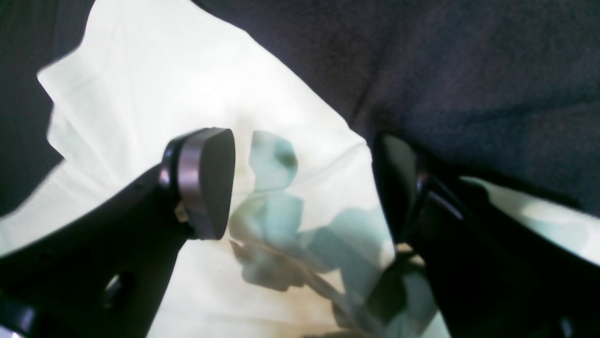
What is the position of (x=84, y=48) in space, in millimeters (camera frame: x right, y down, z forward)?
(-145, -81, 171)

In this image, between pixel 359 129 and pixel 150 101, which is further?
pixel 150 101

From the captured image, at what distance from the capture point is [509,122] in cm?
9.3

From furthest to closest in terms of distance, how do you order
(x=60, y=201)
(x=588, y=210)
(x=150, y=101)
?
(x=60, y=201) → (x=150, y=101) → (x=588, y=210)

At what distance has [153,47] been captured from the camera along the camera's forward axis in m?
0.15

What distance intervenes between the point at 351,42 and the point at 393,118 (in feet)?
0.12

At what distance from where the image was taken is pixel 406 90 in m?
0.10

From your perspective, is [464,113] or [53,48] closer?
[464,113]

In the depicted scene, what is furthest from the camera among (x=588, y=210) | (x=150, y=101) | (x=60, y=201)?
(x=60, y=201)

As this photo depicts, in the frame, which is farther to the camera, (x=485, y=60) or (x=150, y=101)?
(x=150, y=101)

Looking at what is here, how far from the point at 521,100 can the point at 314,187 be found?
88mm

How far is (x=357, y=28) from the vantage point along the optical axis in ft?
0.34

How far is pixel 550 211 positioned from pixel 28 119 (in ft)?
1.19

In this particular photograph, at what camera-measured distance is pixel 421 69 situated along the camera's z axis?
0.10 m

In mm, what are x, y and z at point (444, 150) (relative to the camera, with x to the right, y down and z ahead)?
(58, -7, 104)

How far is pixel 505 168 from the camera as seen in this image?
97 millimetres

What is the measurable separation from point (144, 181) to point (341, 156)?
0.262 feet

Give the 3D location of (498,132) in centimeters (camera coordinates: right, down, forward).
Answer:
(7.3, -1.4, 9.5)

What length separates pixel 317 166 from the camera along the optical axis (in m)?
0.13

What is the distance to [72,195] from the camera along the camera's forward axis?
225 millimetres

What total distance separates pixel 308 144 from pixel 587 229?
0.358 feet

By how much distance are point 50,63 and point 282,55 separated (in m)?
0.19

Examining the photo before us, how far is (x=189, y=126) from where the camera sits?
0.15 metres
